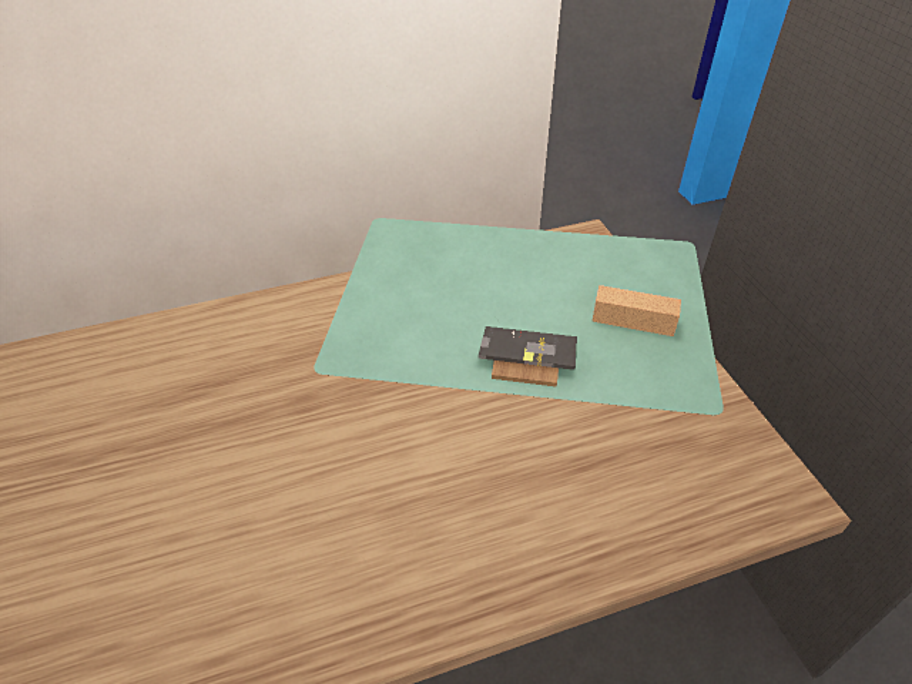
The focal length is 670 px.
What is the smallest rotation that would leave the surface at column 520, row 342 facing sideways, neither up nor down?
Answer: 80°
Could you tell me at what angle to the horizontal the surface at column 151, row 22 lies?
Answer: 90°
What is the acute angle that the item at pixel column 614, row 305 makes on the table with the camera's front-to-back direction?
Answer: 73°
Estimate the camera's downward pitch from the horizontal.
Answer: 45°
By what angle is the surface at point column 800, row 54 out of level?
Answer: 90°
